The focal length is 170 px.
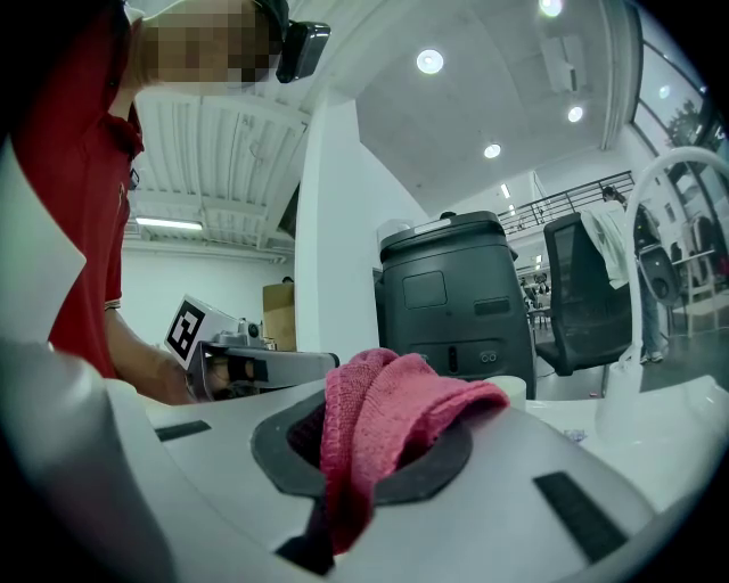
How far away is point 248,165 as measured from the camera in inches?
63.87

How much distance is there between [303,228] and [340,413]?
714mm

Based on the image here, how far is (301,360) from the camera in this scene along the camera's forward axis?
13.9cm

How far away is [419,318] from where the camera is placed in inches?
23.83

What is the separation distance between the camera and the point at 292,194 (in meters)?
2.095

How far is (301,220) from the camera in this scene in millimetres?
699

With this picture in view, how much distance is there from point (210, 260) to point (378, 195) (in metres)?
3.597

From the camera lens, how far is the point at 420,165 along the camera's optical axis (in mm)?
3818

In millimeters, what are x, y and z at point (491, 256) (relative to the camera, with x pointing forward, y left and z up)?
(501, -423, 113)

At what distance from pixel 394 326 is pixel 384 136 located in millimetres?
4175

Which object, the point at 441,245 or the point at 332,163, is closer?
the point at 441,245

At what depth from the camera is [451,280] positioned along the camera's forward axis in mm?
553

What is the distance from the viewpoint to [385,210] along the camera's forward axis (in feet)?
7.760

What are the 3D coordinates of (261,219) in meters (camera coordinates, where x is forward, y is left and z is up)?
(2.475, 1.755, 1.183)

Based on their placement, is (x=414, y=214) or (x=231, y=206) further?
(x=414, y=214)

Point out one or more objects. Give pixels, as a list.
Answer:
- cloth (381, 416)

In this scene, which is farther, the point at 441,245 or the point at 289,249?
the point at 289,249

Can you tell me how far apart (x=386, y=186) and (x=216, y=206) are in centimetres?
269.7
